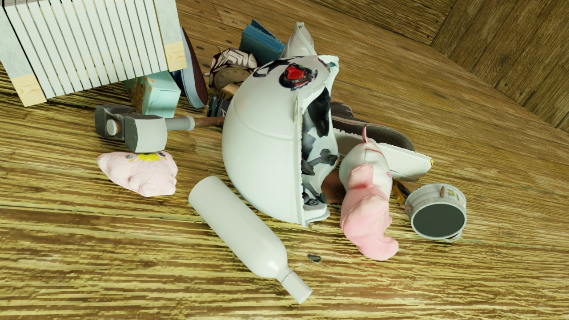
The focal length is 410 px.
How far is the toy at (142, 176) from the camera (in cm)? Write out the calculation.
Endpoints: (101, 170), (177, 168)
Real size ≈ 10.0 cm
Apparent size = √((177 - 101)² + (170 - 168)²) = 76 px
Distance from the camera = focal length · real size / apparent size = 410 · 10.0 / 76 = 53.9 cm
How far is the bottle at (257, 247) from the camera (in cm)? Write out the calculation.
Endpoints: (195, 185), (307, 297)
Real size ≈ 19.8 cm
Apparent size = √((307 - 195)² + (297 - 185)²) = 158 px
Distance from the camera = focal length · real size / apparent size = 410 · 19.8 / 158 = 51.4 cm
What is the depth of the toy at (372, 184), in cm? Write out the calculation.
Endpoints: (365, 125), (377, 260)
Real size ≈ 21.9 cm
Apparent size = √((377 - 365)² + (260 - 125)²) = 136 px
Distance from the camera = focal length · real size / apparent size = 410 · 21.9 / 136 = 66.0 cm
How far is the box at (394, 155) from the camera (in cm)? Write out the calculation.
Endpoints: (336, 140), (430, 168)
Real size ≈ 18.9 cm
Apparent size = √((430 - 336)² + (168 - 140)²) = 98 px
Distance from the camera = focal length · real size / apparent size = 410 · 18.9 / 98 = 79.1 cm
